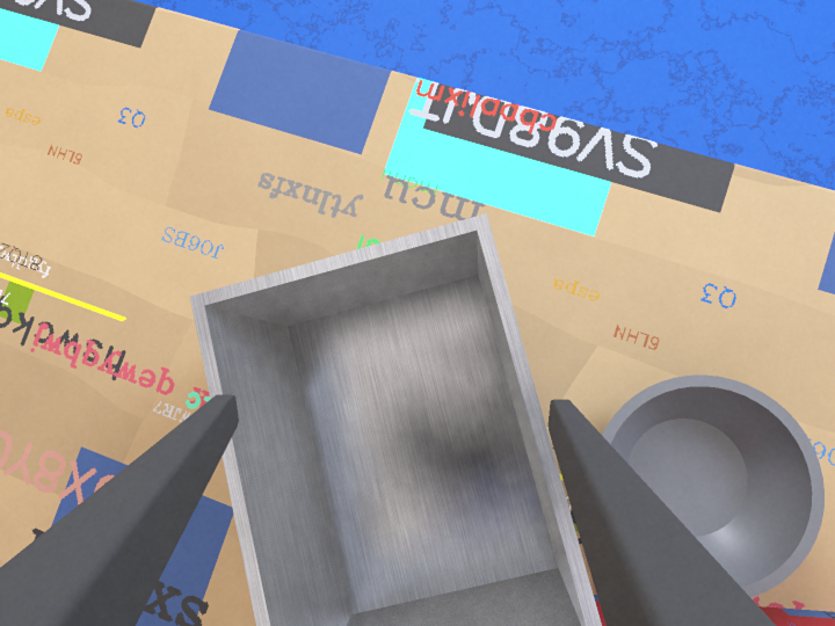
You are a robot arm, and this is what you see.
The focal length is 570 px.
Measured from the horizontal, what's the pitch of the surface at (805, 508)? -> 73°.
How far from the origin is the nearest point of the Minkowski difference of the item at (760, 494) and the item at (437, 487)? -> 1.6 centimetres.
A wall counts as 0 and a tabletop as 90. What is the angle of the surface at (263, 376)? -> 0°.
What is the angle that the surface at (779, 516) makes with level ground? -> 54°.
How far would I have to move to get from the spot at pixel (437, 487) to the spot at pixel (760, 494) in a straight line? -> 14.5 centimetres.
